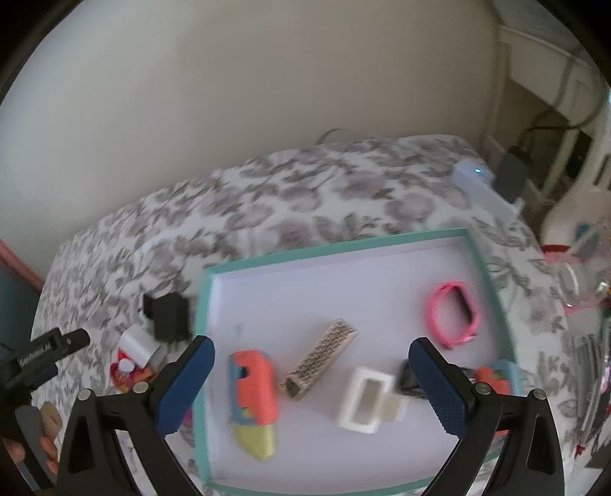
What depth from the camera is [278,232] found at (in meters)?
0.29

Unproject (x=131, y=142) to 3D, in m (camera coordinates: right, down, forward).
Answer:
(-0.382, -0.272, 0.339)

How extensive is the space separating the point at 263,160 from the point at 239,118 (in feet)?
0.32

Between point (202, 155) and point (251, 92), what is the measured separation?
0.541 ft

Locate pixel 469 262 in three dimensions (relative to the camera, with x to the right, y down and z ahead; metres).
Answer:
(0.177, -0.007, 0.218)

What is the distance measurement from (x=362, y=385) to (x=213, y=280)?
7.54 inches

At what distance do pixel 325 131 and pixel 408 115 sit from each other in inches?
6.59

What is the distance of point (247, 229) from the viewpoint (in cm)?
29.6

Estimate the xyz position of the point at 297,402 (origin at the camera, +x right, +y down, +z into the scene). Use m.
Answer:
(-0.011, 0.120, 0.188)

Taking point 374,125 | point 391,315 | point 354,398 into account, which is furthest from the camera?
point 374,125

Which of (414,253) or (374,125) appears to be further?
(374,125)

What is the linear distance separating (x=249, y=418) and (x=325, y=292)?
14.2 cm

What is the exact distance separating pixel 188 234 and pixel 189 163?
0.670 feet

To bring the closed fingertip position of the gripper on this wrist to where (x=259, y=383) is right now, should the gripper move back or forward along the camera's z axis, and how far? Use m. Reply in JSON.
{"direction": "forward", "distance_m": 0.052}

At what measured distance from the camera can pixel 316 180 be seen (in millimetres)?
331

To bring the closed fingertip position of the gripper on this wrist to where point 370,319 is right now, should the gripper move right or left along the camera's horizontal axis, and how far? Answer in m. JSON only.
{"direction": "right", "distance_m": 0.057}

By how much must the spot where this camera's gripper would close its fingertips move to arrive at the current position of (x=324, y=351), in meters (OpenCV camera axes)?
(0.012, 0.035, 0.065)

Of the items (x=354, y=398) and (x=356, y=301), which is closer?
(x=354, y=398)

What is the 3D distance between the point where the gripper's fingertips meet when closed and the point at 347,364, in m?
0.09

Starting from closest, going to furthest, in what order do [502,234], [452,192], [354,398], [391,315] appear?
1. [354,398]
2. [391,315]
3. [502,234]
4. [452,192]

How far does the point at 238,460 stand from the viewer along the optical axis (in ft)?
0.54

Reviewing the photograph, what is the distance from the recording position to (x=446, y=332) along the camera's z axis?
19.3 centimetres

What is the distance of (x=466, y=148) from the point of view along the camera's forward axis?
1.079 ft

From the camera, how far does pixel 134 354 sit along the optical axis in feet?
0.64

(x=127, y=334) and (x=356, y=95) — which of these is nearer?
(x=127, y=334)

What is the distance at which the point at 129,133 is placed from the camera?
0.32 m

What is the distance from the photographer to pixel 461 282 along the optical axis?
0.703 ft
